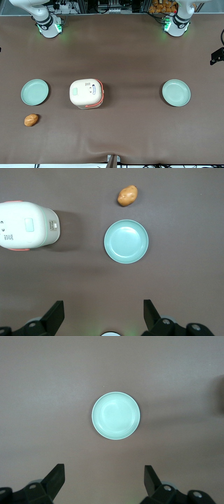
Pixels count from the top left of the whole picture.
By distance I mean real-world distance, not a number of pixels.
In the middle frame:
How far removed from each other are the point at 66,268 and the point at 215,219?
722mm

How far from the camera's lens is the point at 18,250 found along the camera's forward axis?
653 millimetres

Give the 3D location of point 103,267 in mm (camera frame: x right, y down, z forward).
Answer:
(-49, 72, 650)

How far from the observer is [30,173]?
593 mm

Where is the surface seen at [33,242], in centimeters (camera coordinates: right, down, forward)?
(-27.8, -3.6, 46.4)

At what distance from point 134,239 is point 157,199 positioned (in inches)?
8.11

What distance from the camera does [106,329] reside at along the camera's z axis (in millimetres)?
705

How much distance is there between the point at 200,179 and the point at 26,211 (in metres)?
0.698

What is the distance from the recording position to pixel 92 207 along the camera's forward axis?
608mm

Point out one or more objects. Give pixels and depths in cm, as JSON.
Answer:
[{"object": "button", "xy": [29, 224], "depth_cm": 44.9}]

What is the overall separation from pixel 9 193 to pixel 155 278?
0.786m

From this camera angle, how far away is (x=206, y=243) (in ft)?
2.018

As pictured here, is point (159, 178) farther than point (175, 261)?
No

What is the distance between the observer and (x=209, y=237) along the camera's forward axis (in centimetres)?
61.0

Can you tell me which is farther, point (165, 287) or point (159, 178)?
point (165, 287)

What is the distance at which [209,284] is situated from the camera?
2.120ft

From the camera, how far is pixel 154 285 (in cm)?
65.6

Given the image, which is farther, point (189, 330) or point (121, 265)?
point (121, 265)
